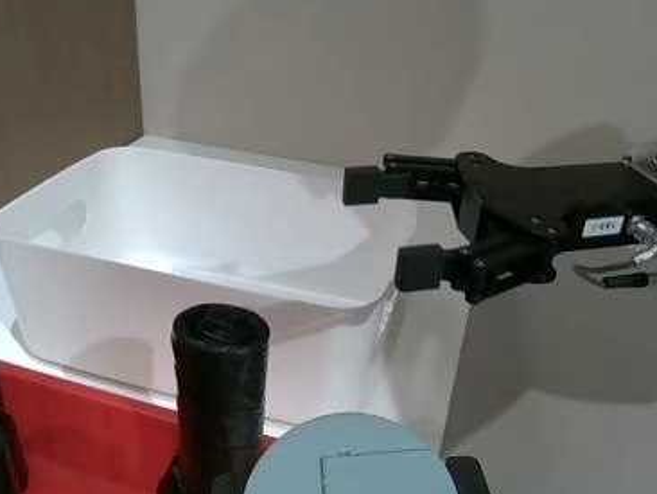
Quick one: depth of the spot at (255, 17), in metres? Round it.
0.90

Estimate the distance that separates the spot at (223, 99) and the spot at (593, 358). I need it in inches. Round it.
25

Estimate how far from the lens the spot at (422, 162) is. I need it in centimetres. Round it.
36

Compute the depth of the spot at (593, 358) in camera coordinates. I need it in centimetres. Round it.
102

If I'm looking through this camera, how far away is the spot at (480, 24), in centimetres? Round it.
84

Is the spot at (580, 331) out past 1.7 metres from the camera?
nope

